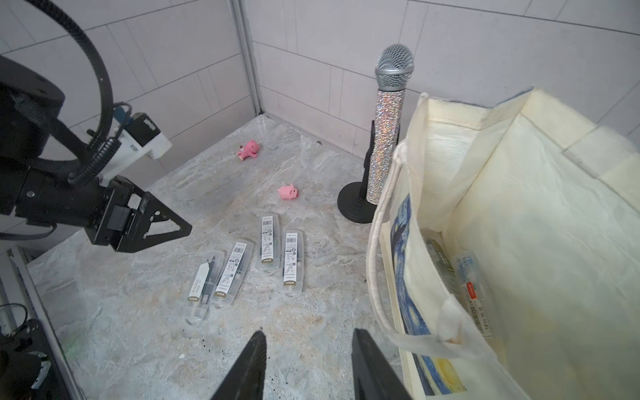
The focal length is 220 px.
tool tip to the black stand at pixel [356, 209] along axis (cm): 41.3
tool tip to the bag at pixel [514, 182] along axis (cm): 22.2
side offset the bag at pixel [514, 182] (cm): right: 27.0
the black stand at pixel [356, 209] left-right offset (cm): right: 10.5
